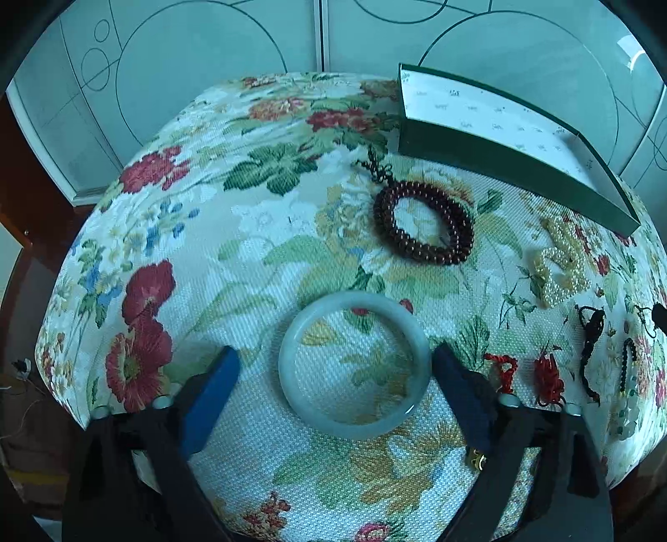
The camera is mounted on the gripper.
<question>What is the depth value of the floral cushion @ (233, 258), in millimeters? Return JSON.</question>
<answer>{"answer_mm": 146}</answer>
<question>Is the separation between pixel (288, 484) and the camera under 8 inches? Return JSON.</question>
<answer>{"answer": true}</answer>
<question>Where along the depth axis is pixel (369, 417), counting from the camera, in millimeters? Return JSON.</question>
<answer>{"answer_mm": 104}</answer>
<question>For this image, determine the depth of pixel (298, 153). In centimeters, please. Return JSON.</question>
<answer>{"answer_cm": 19.3}</answer>
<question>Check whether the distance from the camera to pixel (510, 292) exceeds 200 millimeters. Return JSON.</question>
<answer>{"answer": false}</answer>
